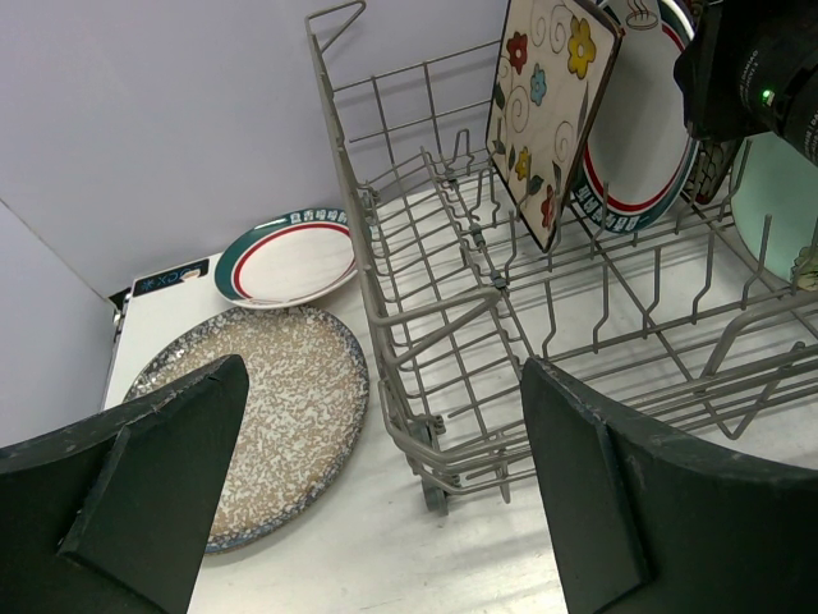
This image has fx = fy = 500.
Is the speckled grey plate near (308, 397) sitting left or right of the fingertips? Left.
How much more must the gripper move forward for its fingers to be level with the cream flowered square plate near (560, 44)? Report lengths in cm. 37.2cm.
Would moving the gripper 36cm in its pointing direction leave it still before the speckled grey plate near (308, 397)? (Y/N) N.
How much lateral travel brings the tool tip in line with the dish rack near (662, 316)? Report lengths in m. Right: 0.255m.
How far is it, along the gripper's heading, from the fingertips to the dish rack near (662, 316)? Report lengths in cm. 21.8cm.
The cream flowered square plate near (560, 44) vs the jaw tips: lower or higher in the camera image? Higher.
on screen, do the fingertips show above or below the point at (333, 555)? Above.
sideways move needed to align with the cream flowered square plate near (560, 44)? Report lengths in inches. Right: 5.6in.
